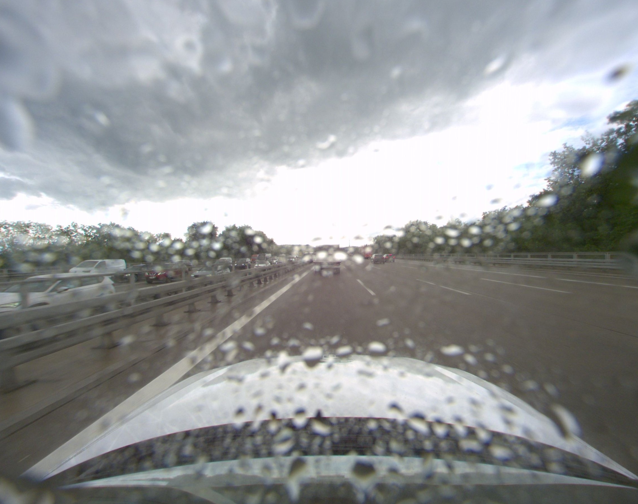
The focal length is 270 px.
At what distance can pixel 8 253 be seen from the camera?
209 feet

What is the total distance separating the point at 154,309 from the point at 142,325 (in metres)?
0.77

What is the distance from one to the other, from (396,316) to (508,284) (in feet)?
30.5

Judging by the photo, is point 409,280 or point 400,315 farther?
point 409,280

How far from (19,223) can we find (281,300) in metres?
101

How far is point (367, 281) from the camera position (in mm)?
15200

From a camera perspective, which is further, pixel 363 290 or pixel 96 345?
pixel 363 290

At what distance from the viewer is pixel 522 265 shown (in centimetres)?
2959

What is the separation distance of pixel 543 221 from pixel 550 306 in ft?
108

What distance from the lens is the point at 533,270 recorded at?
2208 cm

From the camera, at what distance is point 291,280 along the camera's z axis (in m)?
16.4

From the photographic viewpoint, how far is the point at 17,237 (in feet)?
224

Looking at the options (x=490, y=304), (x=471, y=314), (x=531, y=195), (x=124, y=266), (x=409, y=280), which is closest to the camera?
(x=471, y=314)

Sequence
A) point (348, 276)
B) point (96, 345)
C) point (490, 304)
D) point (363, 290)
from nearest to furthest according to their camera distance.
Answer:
point (96, 345) < point (490, 304) < point (363, 290) < point (348, 276)

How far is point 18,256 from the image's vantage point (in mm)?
59113

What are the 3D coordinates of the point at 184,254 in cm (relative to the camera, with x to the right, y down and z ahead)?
(-3751, 66, 7715)

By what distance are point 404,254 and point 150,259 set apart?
6908 centimetres

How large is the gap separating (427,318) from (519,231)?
33.5 metres

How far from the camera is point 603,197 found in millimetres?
26746

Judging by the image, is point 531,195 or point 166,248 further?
point 166,248

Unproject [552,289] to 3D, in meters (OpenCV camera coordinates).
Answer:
(9.36, 1.49, 10.63)

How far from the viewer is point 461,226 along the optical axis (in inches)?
2961

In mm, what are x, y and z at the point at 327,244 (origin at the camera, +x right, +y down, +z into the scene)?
(753, -617, 21538)
